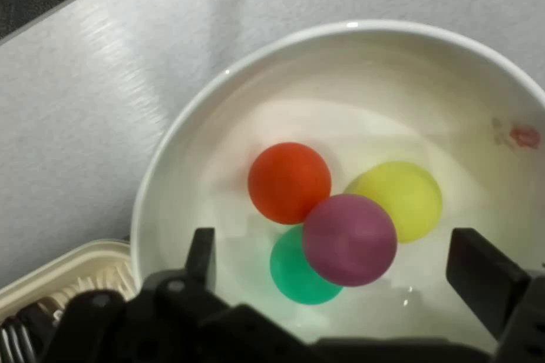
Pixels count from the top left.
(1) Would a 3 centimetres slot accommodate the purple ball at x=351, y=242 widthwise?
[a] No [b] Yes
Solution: a
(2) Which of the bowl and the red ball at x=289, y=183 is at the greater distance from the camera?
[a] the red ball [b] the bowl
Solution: a
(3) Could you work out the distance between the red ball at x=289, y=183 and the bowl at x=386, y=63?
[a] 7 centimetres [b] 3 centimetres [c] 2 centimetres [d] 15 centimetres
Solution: a
